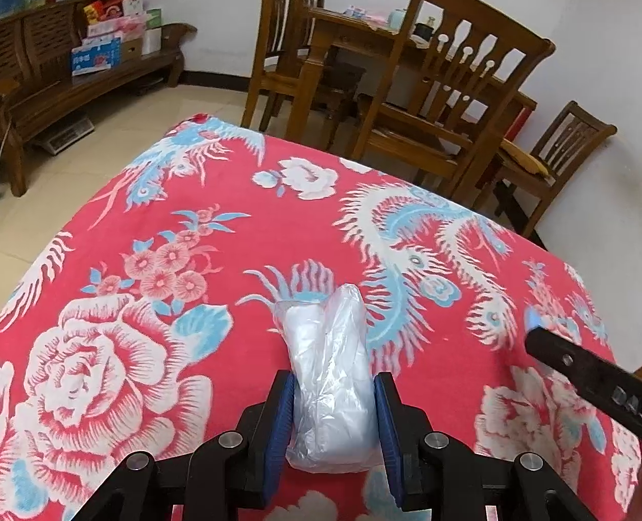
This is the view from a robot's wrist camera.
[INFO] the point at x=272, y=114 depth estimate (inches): 71.0
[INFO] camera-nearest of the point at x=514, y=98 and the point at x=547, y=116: point at x=514, y=98
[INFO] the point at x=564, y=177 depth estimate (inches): 46.3
